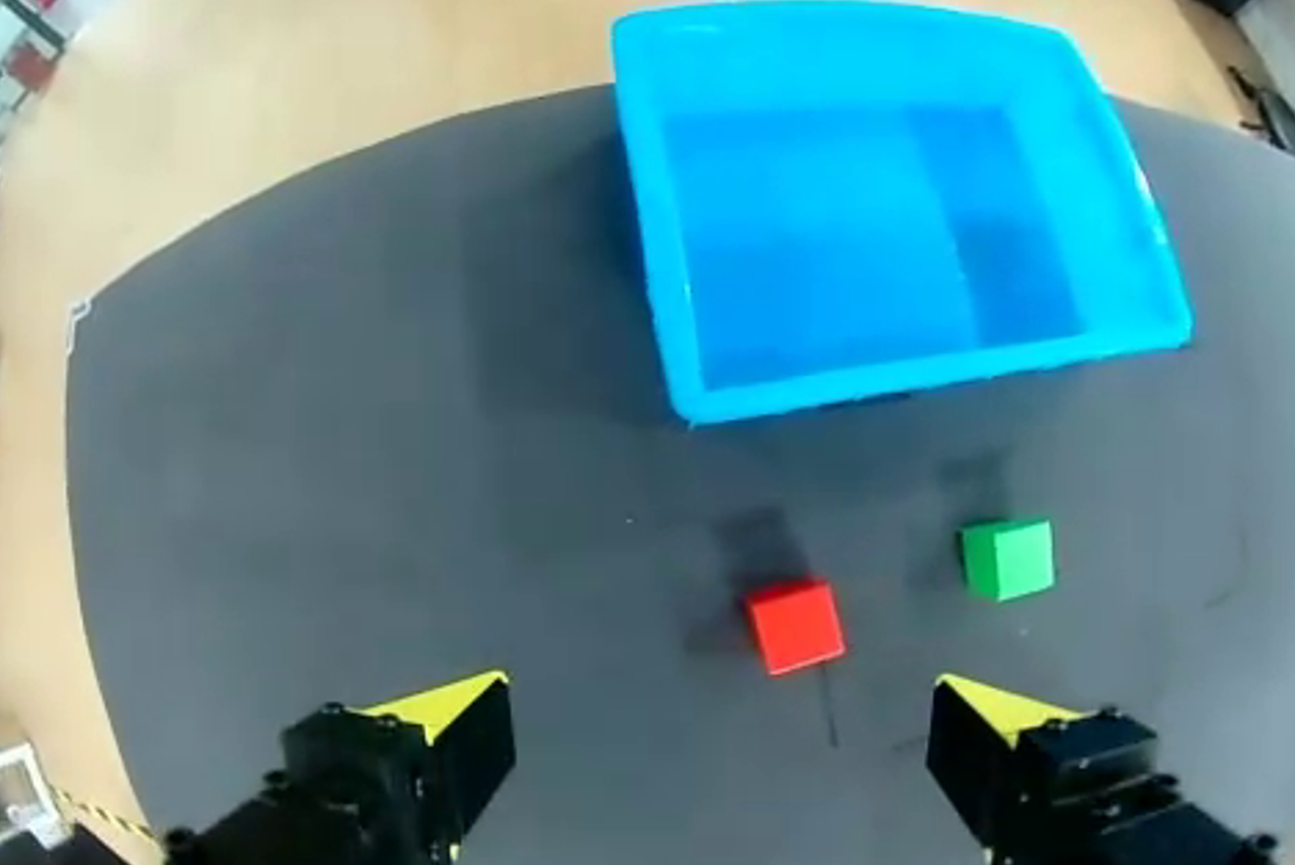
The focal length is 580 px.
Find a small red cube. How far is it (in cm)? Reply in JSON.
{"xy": [793, 617], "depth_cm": 21.3}
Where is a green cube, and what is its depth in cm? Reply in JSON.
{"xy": [1009, 556], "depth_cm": 21.7}
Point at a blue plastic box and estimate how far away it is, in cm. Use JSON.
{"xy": [893, 197], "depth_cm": 24.7}
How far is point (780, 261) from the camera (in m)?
0.241
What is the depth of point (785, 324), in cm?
24.1
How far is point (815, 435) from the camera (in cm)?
24.4
